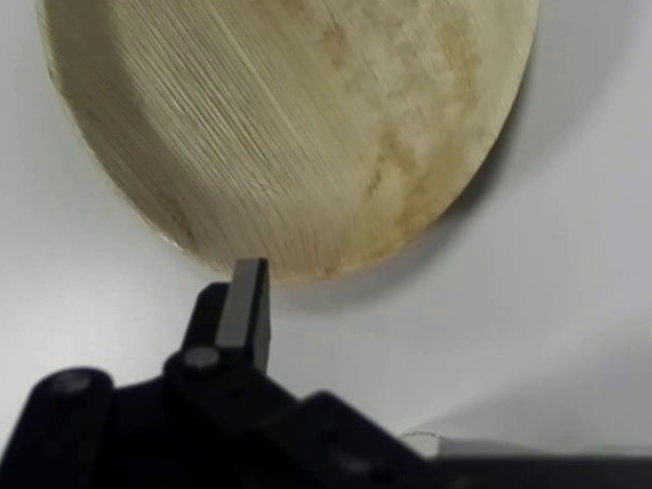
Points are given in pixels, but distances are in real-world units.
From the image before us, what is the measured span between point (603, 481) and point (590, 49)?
0.236 metres

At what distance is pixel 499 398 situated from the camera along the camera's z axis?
338 mm

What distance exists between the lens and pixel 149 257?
1.332 ft

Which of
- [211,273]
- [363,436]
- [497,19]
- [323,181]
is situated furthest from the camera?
[211,273]

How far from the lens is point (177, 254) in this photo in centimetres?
39.8

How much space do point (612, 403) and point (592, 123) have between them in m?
0.122

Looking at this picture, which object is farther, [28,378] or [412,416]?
[28,378]

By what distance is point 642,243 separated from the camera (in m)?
0.295

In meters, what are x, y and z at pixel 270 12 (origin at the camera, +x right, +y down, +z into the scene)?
(-0.026, -0.110, 0.333)

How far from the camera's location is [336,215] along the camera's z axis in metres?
0.340

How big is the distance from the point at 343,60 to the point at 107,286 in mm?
203

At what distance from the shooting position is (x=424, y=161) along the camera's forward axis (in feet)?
1.023

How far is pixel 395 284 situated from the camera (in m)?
0.346

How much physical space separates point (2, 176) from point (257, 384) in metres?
0.386

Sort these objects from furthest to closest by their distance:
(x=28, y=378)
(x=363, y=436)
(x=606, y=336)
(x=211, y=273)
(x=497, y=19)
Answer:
(x=28, y=378) > (x=211, y=273) > (x=606, y=336) > (x=497, y=19) > (x=363, y=436)

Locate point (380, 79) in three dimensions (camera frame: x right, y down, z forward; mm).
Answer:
(25, -75, 319)

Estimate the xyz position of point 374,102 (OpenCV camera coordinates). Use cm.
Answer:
(2.2, -6.5, 32.2)

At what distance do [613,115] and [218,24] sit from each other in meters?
0.188

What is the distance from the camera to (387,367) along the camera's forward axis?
359 mm

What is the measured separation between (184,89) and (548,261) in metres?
0.198

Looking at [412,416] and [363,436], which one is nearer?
[363,436]

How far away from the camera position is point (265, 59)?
0.341 m

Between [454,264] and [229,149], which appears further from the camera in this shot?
[229,149]
